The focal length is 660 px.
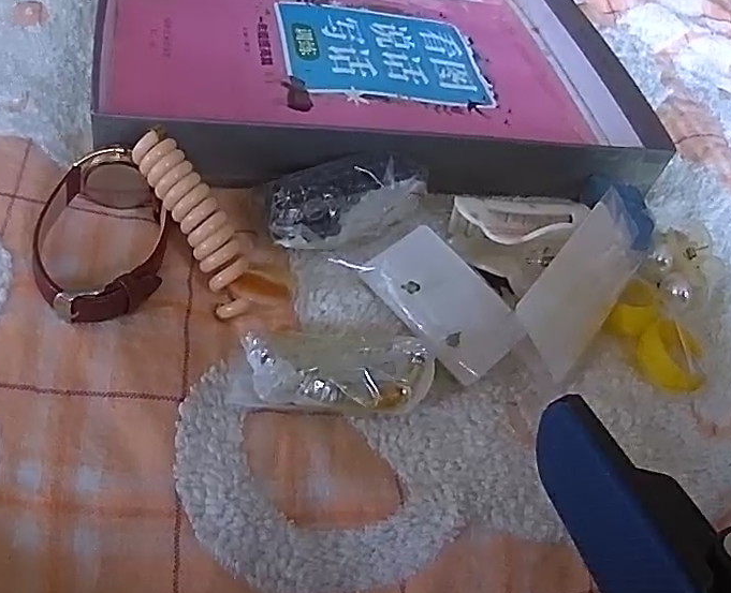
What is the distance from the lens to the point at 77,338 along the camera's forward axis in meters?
0.22

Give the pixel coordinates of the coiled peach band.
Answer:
(194, 212)

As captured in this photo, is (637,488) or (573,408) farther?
(573,408)

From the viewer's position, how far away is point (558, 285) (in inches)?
10.01

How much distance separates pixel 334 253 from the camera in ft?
0.88

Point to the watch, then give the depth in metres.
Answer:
[103,239], 0.244 metres

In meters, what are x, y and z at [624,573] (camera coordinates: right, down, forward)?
(0.039, 0.040, 0.085)

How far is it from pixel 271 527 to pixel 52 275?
12.2 centimetres

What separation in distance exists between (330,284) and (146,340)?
7.8 centimetres

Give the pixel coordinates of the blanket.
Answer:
(6, 432)

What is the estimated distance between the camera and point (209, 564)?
0.637 ft

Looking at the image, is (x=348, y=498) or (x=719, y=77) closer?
(x=348, y=498)

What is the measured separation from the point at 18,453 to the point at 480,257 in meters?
0.20

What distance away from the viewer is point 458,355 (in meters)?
0.25

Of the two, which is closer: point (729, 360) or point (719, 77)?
point (729, 360)

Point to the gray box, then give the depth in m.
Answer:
(514, 167), 0.314 m

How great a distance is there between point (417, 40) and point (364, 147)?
0.15m

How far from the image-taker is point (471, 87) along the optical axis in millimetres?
379

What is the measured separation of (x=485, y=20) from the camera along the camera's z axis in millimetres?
437

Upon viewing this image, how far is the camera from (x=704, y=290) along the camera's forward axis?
324 mm

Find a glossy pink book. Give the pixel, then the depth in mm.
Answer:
[350, 68], 352 mm

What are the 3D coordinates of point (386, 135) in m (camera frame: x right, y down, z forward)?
(0.010, -0.068, 0.276)
